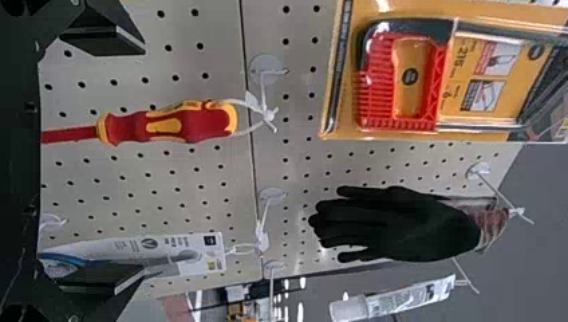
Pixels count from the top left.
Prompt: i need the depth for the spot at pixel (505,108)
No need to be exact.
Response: 27 cm

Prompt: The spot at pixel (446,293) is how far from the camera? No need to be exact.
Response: 49 cm

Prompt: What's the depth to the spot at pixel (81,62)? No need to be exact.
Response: 26 cm

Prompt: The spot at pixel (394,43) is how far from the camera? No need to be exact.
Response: 22 cm

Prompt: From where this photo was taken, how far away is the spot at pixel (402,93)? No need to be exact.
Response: 25 cm

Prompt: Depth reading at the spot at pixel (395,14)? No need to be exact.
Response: 22 cm

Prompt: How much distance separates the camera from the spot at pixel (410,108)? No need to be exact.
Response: 26 cm

